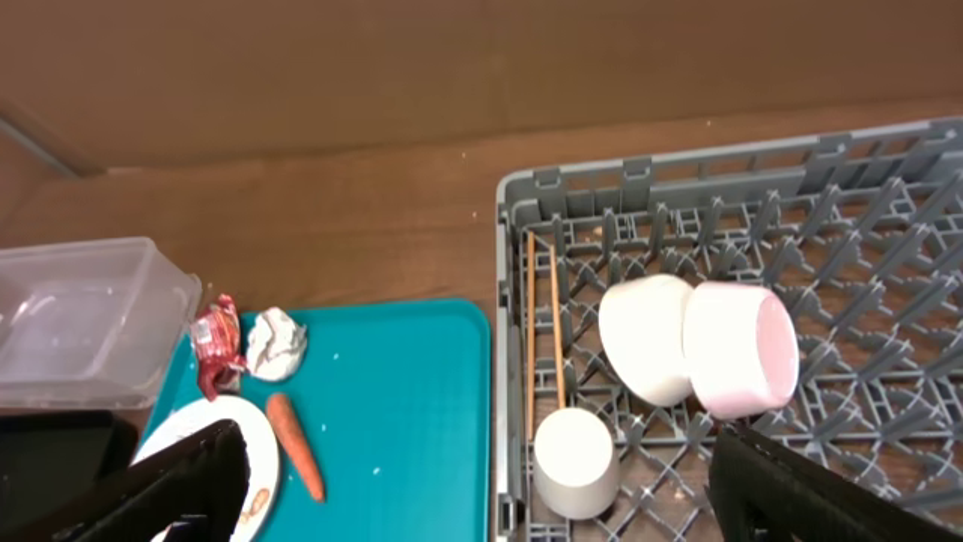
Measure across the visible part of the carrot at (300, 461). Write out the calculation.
Real span ≈ 12.4 cm
Edge pixels: (272, 395), (317, 500)
Span in the image = √((317 - 272)² + (500 - 395)²) = 114 px
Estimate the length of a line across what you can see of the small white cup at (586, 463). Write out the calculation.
Real span ≈ 6.0 cm
Edge pixels: (534, 463), (617, 463)
Span in the image = 617 - 534 = 83 px
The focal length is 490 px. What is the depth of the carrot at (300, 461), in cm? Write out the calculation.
Distance = focal length × real span / span in the image = 490 × 12.4 / 114 = 53.3 cm
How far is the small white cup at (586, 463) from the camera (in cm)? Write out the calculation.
Distance = focal length × real span / span in the image = 490 × 6.0 / 83 = 35.4 cm
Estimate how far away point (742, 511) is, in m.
0.084
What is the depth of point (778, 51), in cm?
56.4
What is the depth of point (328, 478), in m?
0.508
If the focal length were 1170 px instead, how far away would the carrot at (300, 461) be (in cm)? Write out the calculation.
Distance = focal length × real span / span in the image = 1170 × 12.4 / 114 = 127.3 cm
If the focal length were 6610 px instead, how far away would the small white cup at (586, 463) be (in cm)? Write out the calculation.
Distance = focal length × real span / span in the image = 6610 × 6.0 / 83 = 477.8 cm
